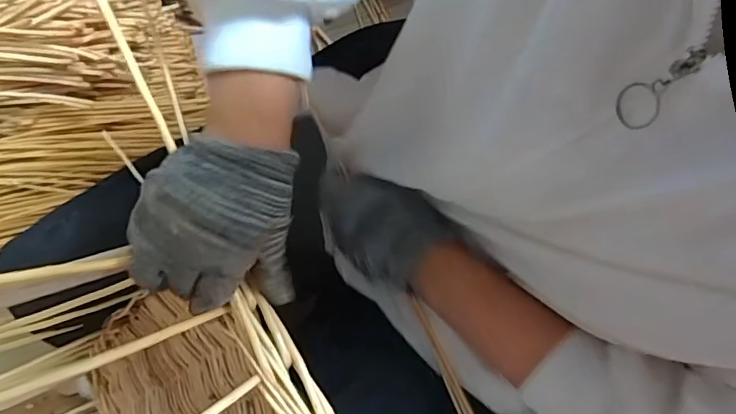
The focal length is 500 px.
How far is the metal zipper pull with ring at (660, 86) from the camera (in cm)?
21.6
